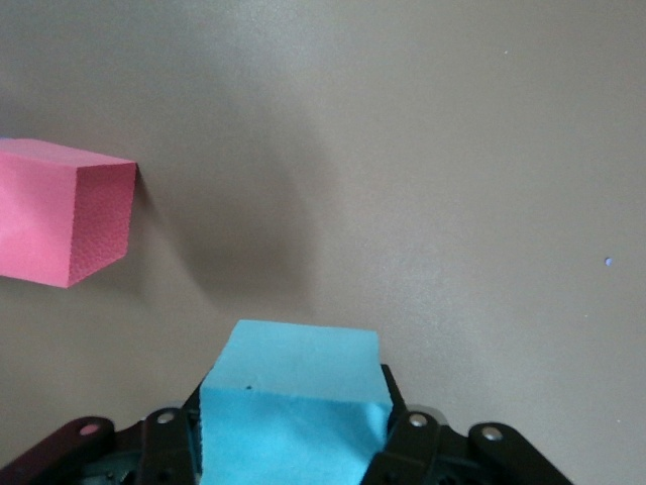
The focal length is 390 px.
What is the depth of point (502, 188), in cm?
24.3
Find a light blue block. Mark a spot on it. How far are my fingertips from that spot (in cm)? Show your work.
Where the fingertips would meet: pixel (301, 394), depth ≈ 16.4 cm
Light blue block: pixel (295, 398), depth ≈ 11.8 cm
Forward = object depth - fingertip depth = 11.8 - 16.4 = -4.6 cm
Right of the fingertips ≈ 0.1 cm
Down from the fingertips ≈ -1.7 cm
Total distance = √(forward² + right² + down²) = √((-4.6)² + 0.1² + (-1.7)²) = 4.9 cm
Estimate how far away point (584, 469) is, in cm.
30.0
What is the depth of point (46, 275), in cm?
18.5
